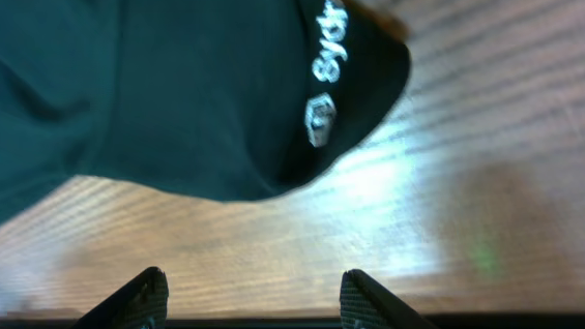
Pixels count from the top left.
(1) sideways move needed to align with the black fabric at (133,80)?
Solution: Left 5.8 centimeters
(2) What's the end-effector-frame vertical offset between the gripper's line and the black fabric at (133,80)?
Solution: Up 4.1 centimeters
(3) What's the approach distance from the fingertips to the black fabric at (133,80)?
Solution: 9.0 centimeters
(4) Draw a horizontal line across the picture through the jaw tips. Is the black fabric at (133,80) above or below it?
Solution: Above
